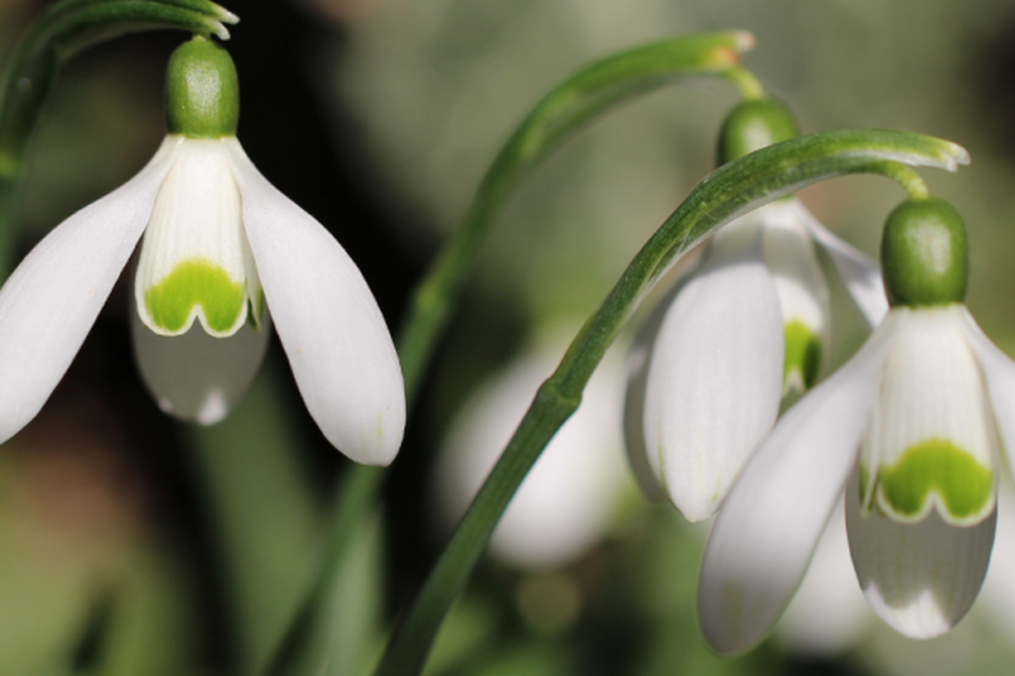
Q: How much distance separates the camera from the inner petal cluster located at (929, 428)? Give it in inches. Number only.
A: 3.2
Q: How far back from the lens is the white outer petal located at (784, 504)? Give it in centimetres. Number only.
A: 7.9
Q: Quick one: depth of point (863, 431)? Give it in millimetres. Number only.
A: 82
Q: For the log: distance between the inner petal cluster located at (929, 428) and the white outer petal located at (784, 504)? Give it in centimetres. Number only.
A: 1.0
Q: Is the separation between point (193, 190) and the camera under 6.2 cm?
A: No
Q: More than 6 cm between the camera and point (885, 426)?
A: Yes
